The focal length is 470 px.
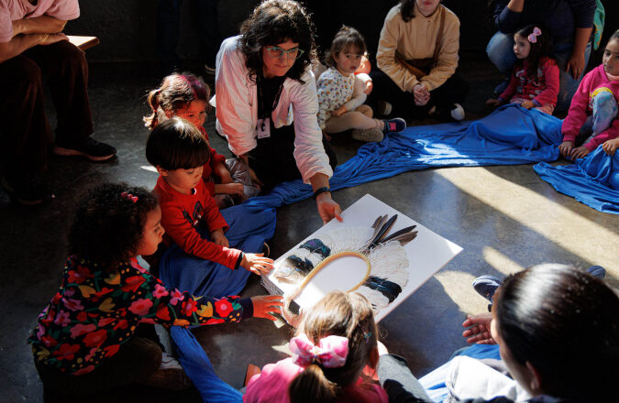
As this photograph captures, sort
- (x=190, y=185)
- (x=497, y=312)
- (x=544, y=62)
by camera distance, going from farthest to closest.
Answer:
(x=544, y=62), (x=190, y=185), (x=497, y=312)

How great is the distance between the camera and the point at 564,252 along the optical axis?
7.51ft

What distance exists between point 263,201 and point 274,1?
0.95 meters

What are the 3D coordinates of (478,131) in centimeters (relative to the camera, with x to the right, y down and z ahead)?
(117, -49, 326)

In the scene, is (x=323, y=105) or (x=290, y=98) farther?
(x=323, y=105)

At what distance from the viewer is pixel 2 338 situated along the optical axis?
1.76 meters

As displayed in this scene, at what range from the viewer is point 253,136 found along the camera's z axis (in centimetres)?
249

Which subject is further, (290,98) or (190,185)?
(290,98)

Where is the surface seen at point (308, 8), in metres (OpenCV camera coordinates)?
(-0.01, -1.49, 3.64)

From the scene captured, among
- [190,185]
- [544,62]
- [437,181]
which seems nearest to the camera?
[190,185]

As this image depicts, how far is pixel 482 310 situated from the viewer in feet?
6.43

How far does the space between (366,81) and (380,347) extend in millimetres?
2110

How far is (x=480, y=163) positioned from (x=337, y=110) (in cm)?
97

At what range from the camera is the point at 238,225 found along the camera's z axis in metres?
2.18

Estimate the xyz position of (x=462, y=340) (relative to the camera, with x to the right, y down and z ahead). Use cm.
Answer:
(60, 54, 184)

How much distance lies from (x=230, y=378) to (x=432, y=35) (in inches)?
105

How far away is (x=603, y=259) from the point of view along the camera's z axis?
226 centimetres

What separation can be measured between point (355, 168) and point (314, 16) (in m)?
1.51

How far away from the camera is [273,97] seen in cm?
239

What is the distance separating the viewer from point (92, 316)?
4.54 feet

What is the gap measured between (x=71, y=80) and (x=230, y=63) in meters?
1.00

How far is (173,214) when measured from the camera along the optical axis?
6.03 feet
